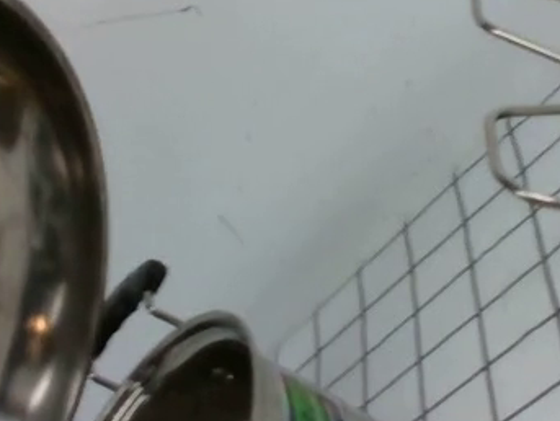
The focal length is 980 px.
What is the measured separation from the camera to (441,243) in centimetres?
61.9

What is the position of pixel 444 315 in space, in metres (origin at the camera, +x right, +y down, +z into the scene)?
(0.096, 0.062, 0.568)

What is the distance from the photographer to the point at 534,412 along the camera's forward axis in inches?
17.80

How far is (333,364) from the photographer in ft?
2.167

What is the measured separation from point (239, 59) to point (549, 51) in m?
0.185

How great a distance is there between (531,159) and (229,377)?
0.750ft

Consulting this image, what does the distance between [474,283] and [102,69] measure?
24.9 cm

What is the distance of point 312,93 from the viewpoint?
582 millimetres

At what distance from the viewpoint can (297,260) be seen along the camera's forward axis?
654 mm

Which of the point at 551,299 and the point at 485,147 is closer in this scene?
the point at 551,299

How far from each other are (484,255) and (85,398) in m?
0.337

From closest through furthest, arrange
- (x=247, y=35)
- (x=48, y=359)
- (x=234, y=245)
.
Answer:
(x=48, y=359)
(x=247, y=35)
(x=234, y=245)

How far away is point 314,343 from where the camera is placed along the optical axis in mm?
688

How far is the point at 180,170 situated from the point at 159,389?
0.165 m

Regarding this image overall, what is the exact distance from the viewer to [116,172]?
0.618 m

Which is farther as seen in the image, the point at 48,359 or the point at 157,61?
the point at 157,61

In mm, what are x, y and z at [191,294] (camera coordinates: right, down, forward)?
(-61, 58, 678)

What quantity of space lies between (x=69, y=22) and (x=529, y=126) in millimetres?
279

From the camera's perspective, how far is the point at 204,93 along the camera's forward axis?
58.4 cm

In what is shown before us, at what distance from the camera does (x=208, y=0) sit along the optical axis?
54.9cm

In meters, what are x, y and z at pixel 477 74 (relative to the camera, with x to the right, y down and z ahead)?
(0.118, -0.081, 0.585)

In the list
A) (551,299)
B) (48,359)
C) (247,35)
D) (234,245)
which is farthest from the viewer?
(234,245)

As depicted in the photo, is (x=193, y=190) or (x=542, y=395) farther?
(x=193, y=190)
